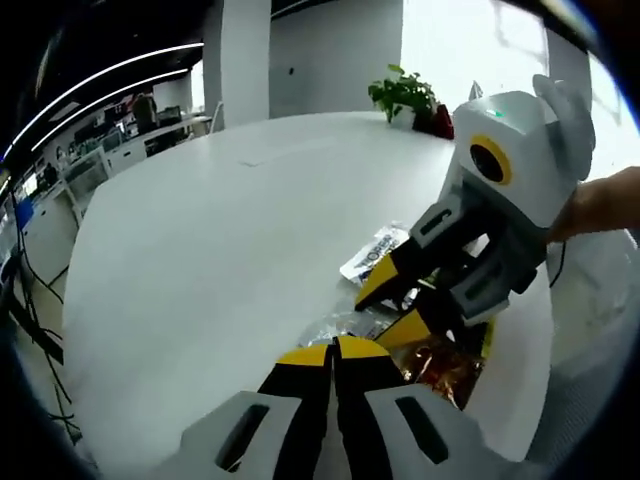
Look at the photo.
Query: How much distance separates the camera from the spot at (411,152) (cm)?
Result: I'd estimate 54.4cm.
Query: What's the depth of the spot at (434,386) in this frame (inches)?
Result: Roughly 4.2in.
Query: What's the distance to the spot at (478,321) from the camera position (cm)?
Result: About 8.9cm from the camera.
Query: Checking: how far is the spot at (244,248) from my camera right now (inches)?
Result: Approximately 8.5in.
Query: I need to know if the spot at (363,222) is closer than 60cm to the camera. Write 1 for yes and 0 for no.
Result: 1
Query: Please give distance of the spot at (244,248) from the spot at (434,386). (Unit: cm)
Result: Somewhere around 21.7cm.
